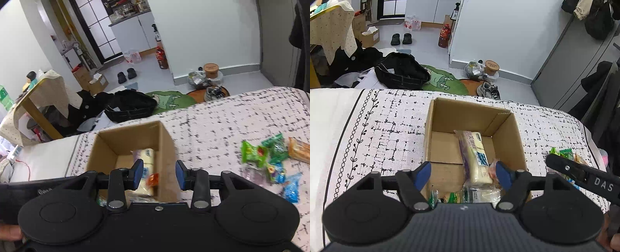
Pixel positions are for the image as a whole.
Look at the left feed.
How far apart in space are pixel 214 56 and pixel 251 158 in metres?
1.193

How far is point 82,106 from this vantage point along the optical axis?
4.132 feet

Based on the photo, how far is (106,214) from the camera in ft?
0.162

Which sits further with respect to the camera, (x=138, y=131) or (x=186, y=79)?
(x=186, y=79)

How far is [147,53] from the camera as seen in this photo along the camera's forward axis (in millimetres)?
2192

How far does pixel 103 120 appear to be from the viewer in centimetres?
106.5

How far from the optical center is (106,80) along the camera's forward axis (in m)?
1.857

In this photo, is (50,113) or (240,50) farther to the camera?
(50,113)

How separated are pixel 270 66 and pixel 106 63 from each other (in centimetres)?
292.1

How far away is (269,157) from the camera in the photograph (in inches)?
8.66

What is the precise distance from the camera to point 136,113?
1.019m

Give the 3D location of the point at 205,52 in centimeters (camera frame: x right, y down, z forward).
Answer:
(41.1, -66.8, 111.9)

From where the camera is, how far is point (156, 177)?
24.7cm

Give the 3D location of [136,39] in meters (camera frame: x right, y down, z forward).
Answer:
(-0.366, -1.449, 2.036)

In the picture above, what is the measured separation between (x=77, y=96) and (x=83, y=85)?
0.868 meters

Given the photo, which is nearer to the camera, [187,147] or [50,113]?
[187,147]

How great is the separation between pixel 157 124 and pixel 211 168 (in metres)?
0.141
